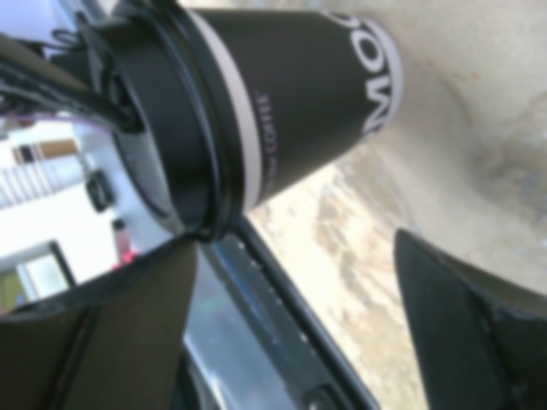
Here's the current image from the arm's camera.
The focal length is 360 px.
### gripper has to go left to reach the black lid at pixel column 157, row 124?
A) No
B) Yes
B

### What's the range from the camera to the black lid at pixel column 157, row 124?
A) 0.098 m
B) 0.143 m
A

